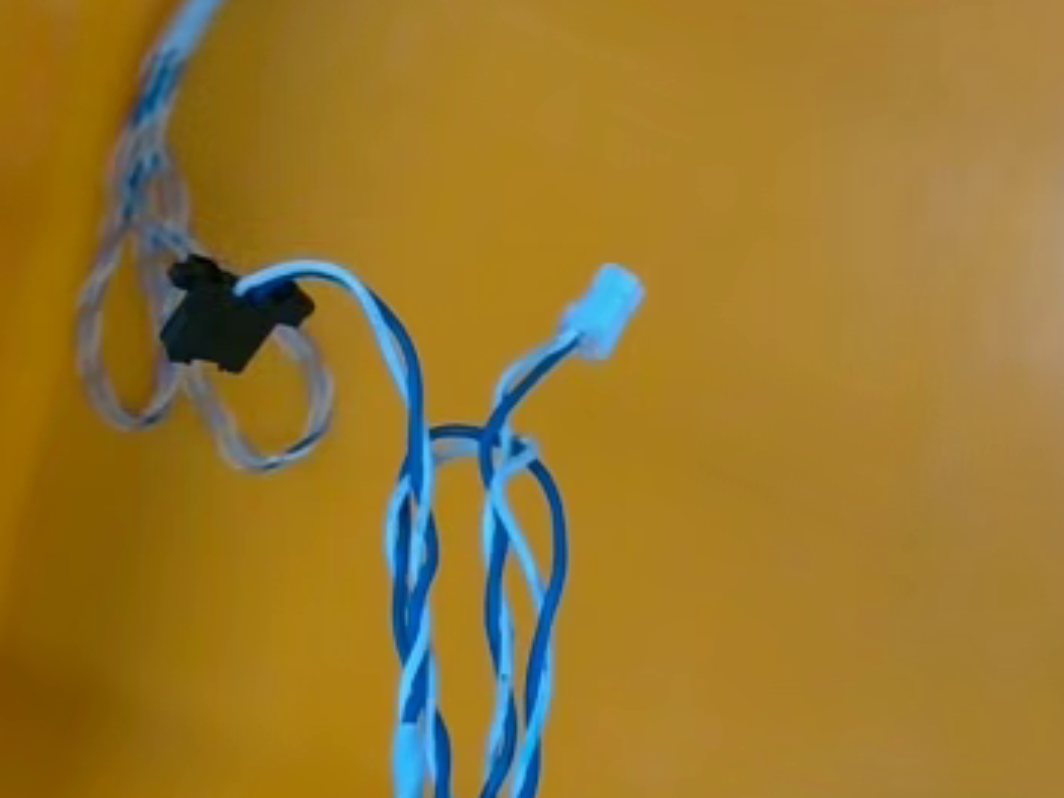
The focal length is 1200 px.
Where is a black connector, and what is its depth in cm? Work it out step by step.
Pixel: (231, 315)
Endpoints: (173, 307), (298, 329)
Size in pixels = sqrt((298 - 173)**2 + (329 - 307)**2) = 127 px
True size ~ 2.2 cm
Distance from the camera = focal length * true size / size in pixels = 1200 * 2.2 / 127 = 20.8 cm
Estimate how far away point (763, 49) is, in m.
0.189
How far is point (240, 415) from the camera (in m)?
0.214
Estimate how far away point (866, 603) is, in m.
0.217
